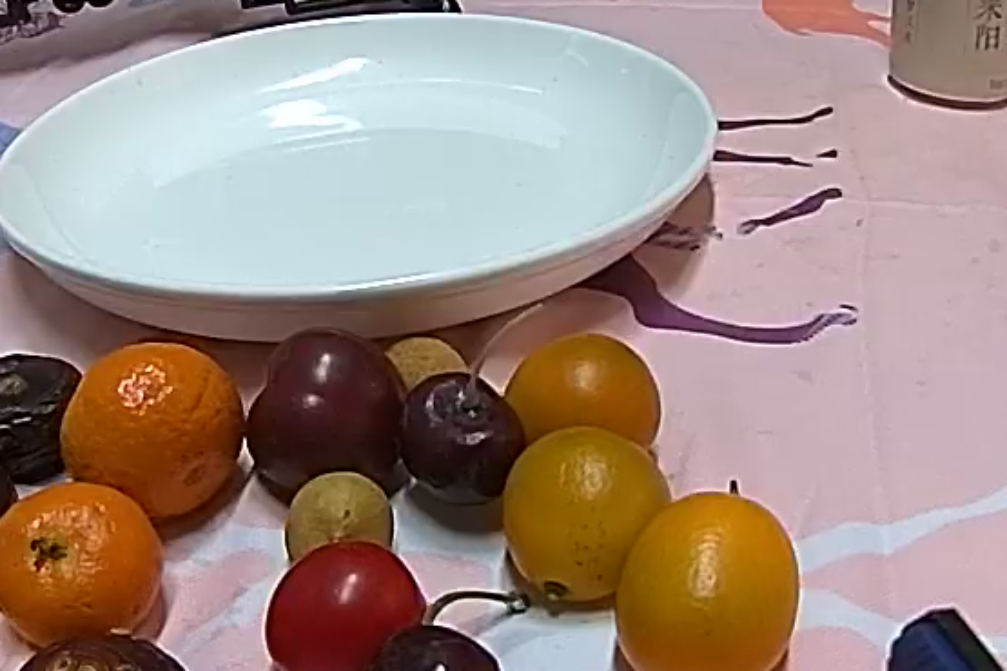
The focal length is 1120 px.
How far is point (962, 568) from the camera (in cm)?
22.5
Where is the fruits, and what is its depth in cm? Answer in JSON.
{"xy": [336, 523], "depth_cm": 23.7}
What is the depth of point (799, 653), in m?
0.213
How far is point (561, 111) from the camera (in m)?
0.443
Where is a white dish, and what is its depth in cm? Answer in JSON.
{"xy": [354, 169], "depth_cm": 42.6}
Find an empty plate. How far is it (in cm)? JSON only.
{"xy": [626, 223], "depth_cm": 30.9}
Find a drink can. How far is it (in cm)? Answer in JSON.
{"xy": [962, 0], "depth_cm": 43.1}
